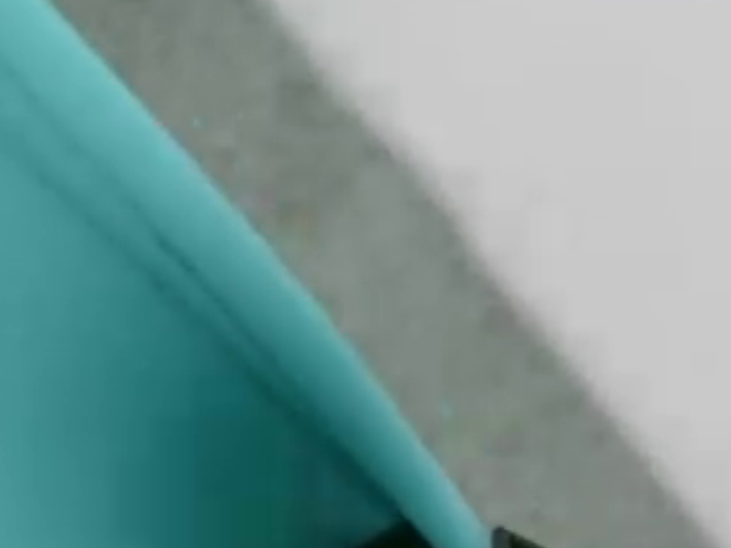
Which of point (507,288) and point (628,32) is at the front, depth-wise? Point (628,32) is nearer.
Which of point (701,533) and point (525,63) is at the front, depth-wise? Point (525,63) is nearer.
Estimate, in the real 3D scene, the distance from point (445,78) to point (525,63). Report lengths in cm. Roughly 3.3cm in a straight line.
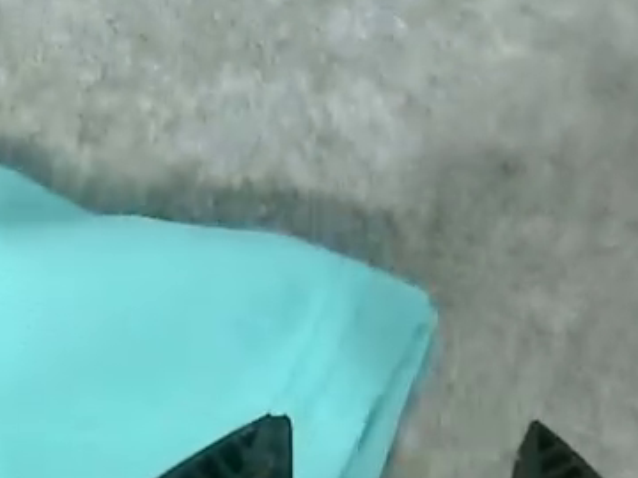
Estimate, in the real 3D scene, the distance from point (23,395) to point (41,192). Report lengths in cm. Roughly 4.3cm in a straight line.
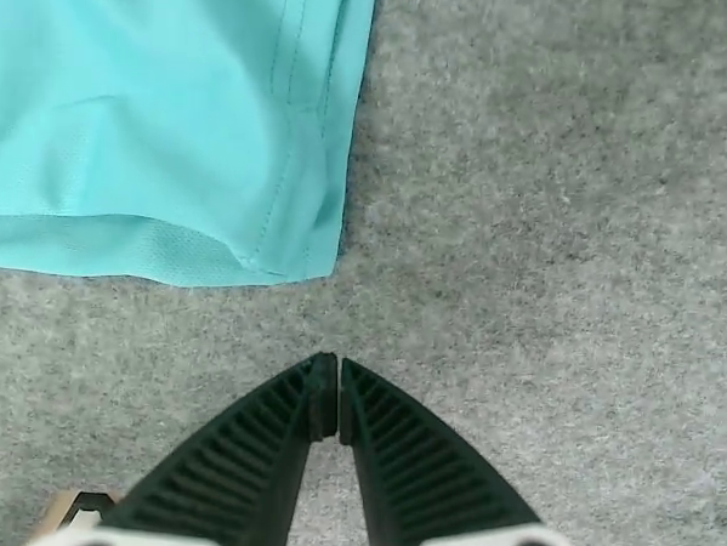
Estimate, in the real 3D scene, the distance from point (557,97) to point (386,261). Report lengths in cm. Roughly 8.8cm in a straight line.
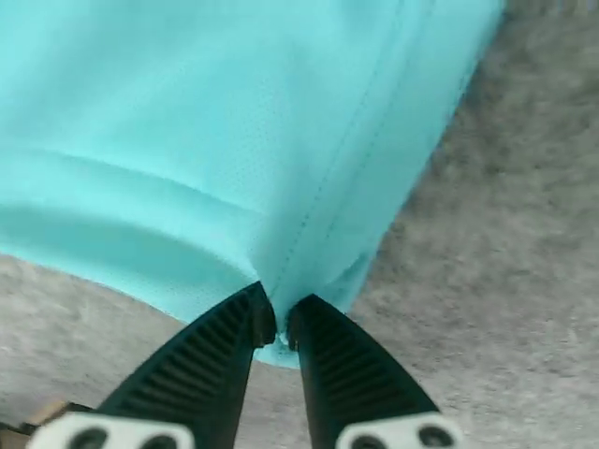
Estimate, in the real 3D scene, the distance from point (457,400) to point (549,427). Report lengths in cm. Roughly 4.7cm in a straight line.
